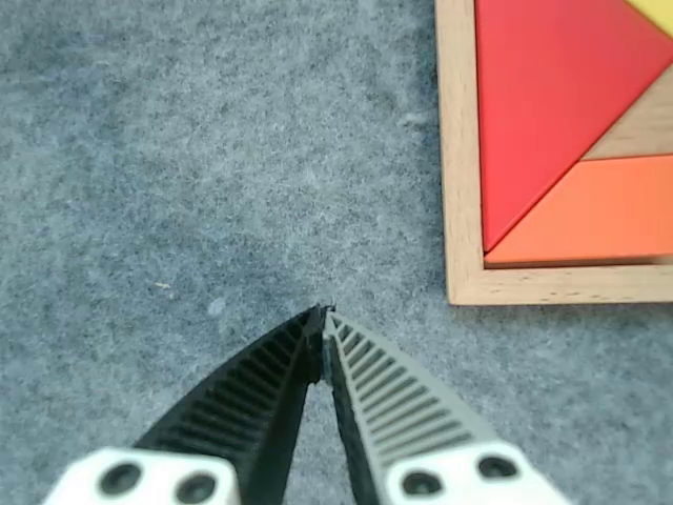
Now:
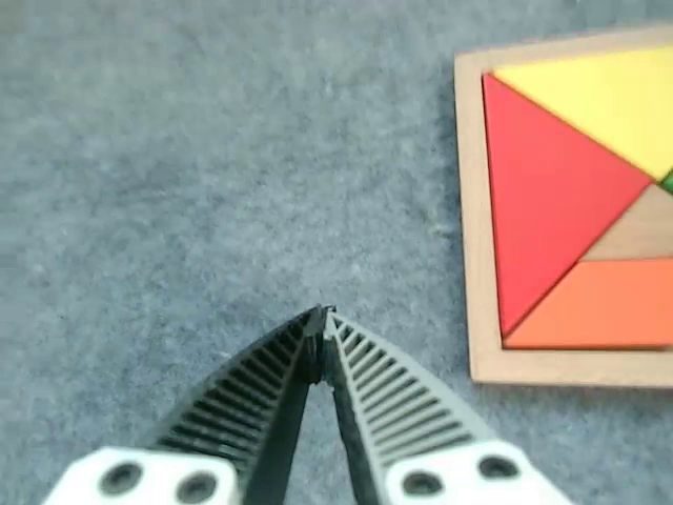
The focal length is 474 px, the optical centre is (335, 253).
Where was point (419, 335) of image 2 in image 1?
[388, 250]
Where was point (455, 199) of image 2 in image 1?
[430, 77]
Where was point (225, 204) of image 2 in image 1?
[130, 92]
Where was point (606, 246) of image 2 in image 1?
[612, 140]
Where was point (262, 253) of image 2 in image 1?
[189, 158]
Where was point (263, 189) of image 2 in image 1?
[178, 69]
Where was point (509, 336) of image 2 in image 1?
[492, 252]
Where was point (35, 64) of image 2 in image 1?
out of view
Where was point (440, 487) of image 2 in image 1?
on the gripper
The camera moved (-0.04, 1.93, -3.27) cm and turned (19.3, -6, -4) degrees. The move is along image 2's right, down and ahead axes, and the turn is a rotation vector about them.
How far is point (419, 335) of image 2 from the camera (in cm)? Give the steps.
In image 1: (388, 250)
Lens distortion: small
Corrected for the turn = (388, 250) rotated by (-19.3, 6, 4) degrees = (438, 423)
Disparity in y = 423 - 335 = 88 px
Pixels from centre = 423 - 253 = 170 px
Depth = (focal length * move down - pixels from centre * move ahead) / disparity = (474 * 1.93 - 170 * (-3.27)) / 88 = (914.82 - (-555.9)) / 88 = 1470.72 / 88 = 16.7 cm
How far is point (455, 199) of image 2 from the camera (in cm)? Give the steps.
In image 1: (430, 77)
Lens distortion: small
Corrected for the turn = (430, 77) rotated by (-19.3, 6, 4) degrees = (482, 250)
Disparity in y = 250 - 199 = 51 px
Pixels from centre = 250 - 253 = -3 px
Depth = (focal length * move down - pixels from centre * move ahead) / disparity = (474 * 1.93 - (-3) * (-3.27)) / 51 = (914.82 - 9.81) / 51 = 905.01 / 51 = 17.7 cm
